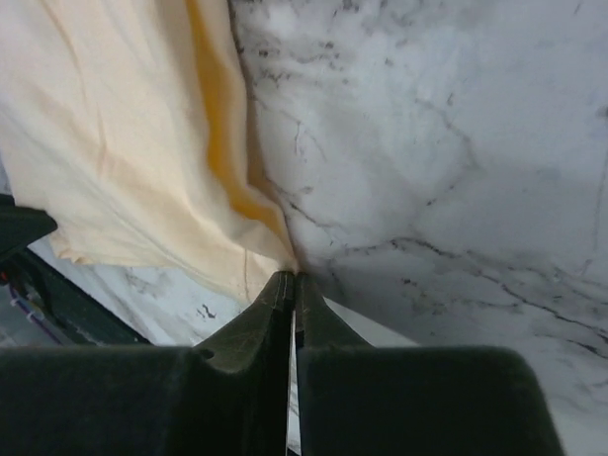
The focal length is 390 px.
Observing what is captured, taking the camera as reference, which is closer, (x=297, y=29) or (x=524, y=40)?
(x=524, y=40)

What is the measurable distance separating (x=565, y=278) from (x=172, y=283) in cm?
19.3

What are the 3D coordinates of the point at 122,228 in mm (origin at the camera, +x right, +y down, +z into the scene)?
(-91, 0, 195)

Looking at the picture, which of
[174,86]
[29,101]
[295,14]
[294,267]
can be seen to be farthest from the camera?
[29,101]

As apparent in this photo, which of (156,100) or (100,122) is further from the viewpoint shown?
(100,122)

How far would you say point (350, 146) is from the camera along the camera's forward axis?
0.360 ft

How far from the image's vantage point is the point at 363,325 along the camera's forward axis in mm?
146

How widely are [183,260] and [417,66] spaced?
0.430 feet

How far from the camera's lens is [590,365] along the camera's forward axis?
10.1 centimetres

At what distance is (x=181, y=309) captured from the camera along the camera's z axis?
0.236 meters

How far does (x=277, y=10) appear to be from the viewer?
10.1cm

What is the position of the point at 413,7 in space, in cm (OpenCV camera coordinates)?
(2.4, -4.8, 8.3)

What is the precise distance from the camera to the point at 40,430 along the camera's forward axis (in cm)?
3.0

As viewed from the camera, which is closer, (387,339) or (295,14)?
(295,14)

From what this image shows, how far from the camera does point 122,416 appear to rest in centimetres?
3.0

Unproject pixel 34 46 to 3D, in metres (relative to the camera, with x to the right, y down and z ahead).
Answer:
(-0.111, -0.075, 0.161)

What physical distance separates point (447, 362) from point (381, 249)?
0.091 meters

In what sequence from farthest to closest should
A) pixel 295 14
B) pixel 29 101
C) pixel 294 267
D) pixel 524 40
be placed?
1. pixel 29 101
2. pixel 294 267
3. pixel 295 14
4. pixel 524 40

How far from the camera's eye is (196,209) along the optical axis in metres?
0.153

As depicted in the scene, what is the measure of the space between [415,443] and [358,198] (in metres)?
0.093

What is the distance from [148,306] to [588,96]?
26.1 cm

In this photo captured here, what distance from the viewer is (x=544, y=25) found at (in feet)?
0.236
